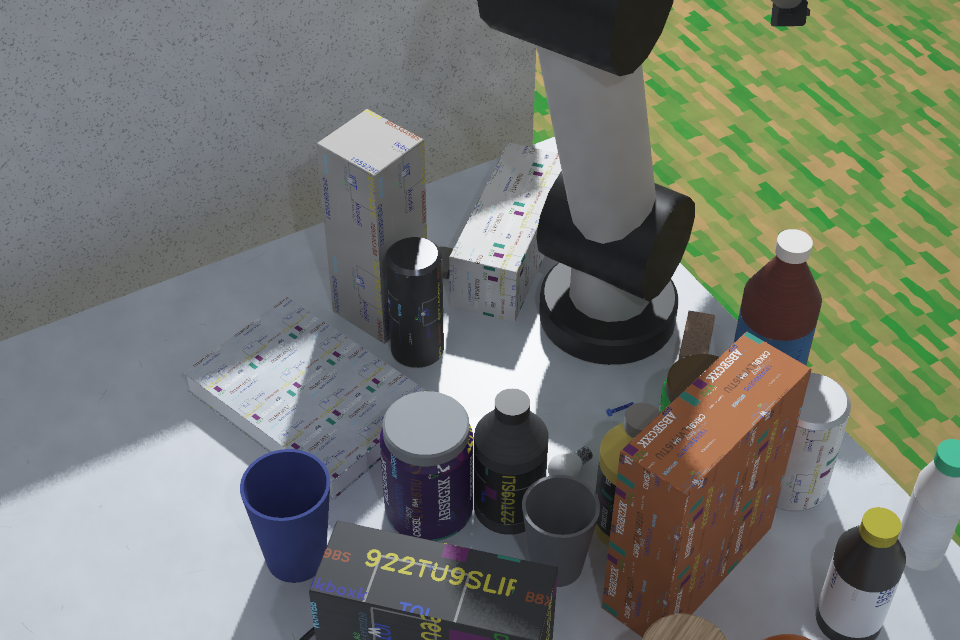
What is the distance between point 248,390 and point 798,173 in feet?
5.493

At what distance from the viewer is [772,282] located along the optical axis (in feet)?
4.055

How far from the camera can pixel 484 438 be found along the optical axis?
47.45 inches

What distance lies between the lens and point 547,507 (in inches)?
48.29

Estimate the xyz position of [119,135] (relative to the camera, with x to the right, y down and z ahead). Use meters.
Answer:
(-0.362, -0.186, 1.429)

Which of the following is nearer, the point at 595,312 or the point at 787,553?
the point at 787,553

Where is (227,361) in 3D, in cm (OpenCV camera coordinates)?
(-24.5, 4.0, 137.8)

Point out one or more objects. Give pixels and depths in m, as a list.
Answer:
- box [702, 483]: 1.050 m

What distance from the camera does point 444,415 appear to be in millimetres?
1207

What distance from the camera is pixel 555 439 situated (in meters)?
1.346

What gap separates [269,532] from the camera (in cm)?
116.9

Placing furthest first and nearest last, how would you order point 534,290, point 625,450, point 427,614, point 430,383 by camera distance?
point 534,290
point 430,383
point 625,450
point 427,614

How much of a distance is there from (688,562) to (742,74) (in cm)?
202.4

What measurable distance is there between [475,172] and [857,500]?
1.903 feet

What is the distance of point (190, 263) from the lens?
1.588 metres

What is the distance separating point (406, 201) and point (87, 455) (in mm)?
382

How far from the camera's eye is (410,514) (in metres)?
1.233
